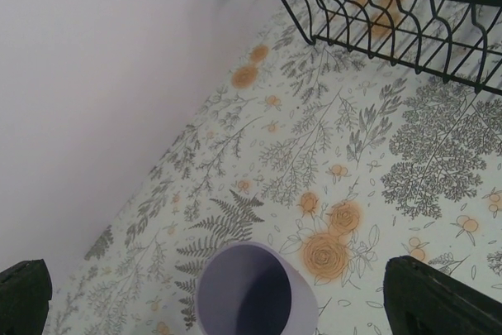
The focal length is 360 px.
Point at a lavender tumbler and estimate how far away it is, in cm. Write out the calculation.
Pixel: (256, 306)
Edge pixels: (196, 295), (314, 295)
Size in pixels = 314 - 196 = 118 px
Physical size ~ 9.6 cm
Depth = focal length * physical size / size in pixels = 360 * 9.6 / 118 = 29.3 cm
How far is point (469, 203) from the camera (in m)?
0.297
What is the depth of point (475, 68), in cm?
34.5
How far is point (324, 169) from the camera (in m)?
0.378
